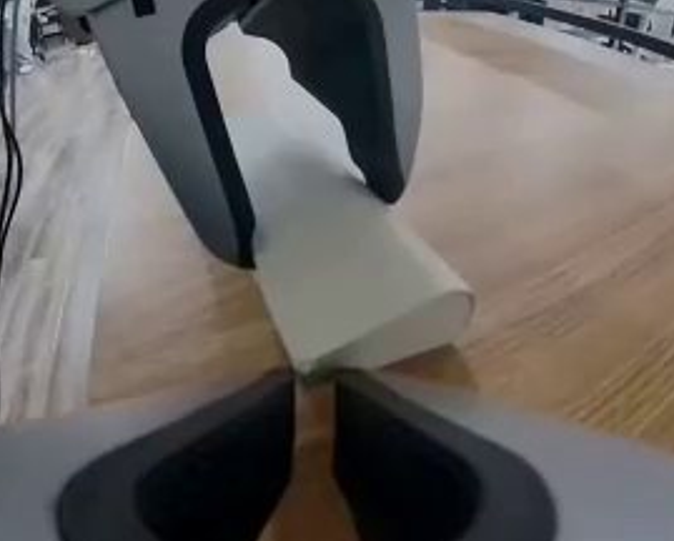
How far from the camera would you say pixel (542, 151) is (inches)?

Roughly 10.0in

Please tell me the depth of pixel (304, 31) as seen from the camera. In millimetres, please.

Roughly 139mm

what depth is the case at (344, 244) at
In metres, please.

Roughly 0.130m

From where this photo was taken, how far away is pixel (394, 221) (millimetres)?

Roughly 135mm

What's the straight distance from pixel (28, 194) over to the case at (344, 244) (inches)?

Roughly 79.4in

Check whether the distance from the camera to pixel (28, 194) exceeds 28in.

Yes

